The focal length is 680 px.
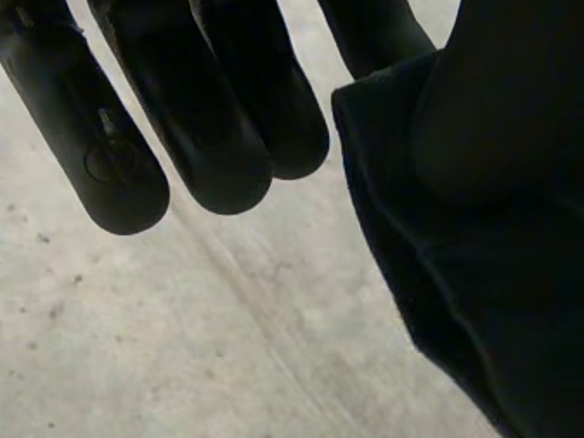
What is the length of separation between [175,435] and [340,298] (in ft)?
0.702

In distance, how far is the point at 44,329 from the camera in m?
0.678

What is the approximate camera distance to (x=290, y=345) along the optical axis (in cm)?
68.6

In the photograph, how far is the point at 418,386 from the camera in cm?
67.2

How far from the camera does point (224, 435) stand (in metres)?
0.637

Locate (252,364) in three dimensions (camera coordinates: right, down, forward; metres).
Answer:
(-0.039, 0.144, 0.674)

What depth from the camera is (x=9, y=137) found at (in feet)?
2.593

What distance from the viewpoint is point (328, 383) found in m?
0.668

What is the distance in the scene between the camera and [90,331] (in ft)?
2.231

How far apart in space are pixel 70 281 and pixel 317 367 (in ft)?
0.884

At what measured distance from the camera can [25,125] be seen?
80.0cm

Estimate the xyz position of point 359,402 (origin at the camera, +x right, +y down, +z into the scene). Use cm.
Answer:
(6.6, 17.9, 66.0)

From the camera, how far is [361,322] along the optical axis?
0.702m

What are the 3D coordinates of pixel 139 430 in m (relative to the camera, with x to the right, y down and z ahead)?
(-0.142, 0.197, 0.634)
